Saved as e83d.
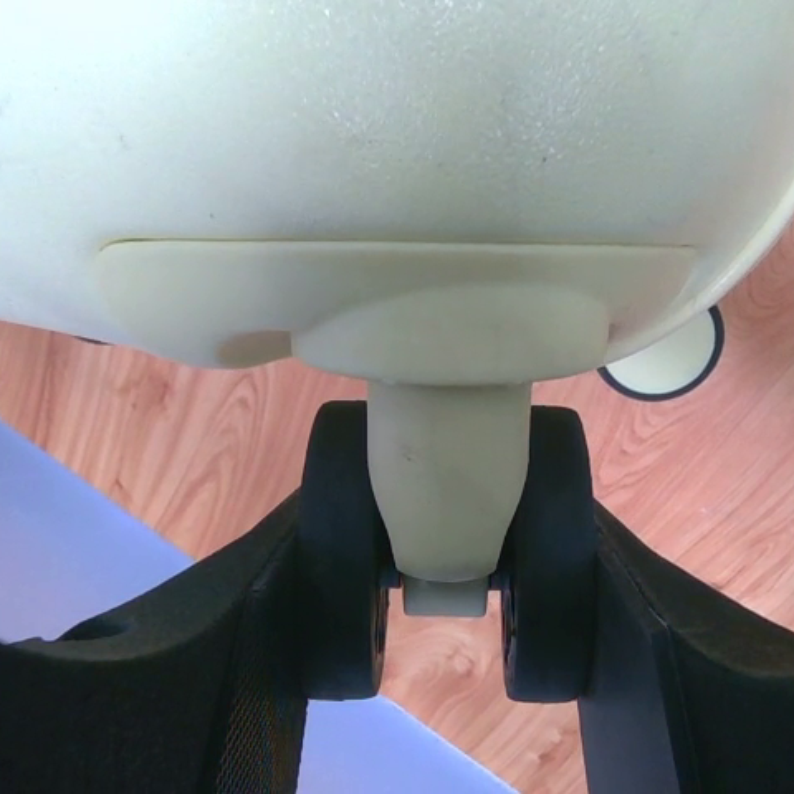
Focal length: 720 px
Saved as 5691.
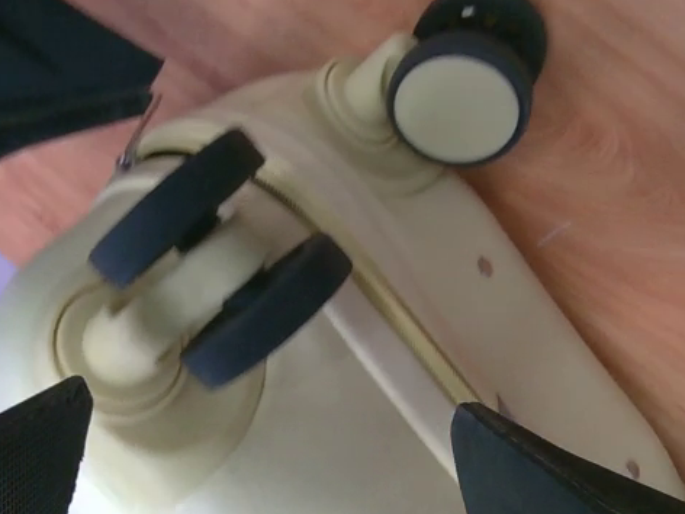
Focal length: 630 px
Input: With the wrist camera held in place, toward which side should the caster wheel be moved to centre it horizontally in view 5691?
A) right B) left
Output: A
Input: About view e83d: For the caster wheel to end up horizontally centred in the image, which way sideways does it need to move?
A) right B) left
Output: B
